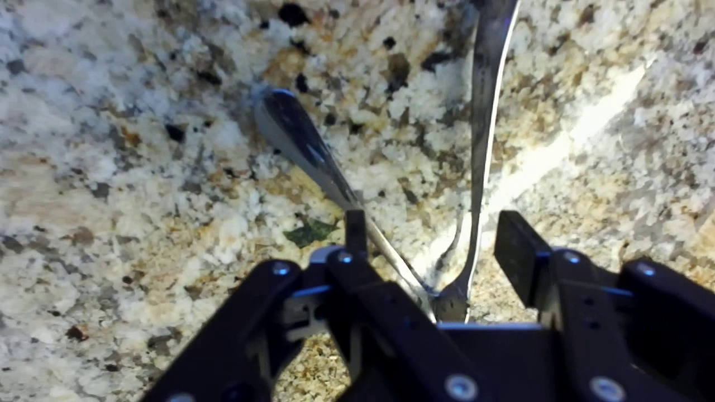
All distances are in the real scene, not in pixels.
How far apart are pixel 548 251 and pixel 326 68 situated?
0.112 metres

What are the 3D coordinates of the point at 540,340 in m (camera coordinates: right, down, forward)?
(0.040, 0.031, 0.091)

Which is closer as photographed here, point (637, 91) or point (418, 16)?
point (418, 16)

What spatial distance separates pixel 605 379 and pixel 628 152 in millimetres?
176

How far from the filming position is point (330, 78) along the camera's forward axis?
0.572 ft

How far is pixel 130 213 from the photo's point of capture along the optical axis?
19.0 cm

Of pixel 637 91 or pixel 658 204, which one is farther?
pixel 658 204

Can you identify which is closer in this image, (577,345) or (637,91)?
(577,345)

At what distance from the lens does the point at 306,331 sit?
0.119m

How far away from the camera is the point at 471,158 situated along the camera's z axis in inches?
7.83

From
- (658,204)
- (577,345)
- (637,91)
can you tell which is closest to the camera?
(577,345)

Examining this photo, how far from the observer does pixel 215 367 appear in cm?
8.2

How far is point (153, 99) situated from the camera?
170 millimetres

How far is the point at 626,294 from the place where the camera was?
0.321ft

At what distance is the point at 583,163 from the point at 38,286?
0.909 ft

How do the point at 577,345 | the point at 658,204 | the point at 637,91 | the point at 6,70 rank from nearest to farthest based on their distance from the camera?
the point at 577,345
the point at 6,70
the point at 637,91
the point at 658,204

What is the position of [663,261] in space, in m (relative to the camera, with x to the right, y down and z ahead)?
(0.179, 0.035, 0.243)

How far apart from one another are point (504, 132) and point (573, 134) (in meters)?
0.036

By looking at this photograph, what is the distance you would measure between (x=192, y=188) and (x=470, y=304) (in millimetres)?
161

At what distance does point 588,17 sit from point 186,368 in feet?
0.649

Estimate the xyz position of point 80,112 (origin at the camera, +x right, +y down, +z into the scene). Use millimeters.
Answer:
(-115, -37, 169)

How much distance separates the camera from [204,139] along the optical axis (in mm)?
179

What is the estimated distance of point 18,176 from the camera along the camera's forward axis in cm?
17.7
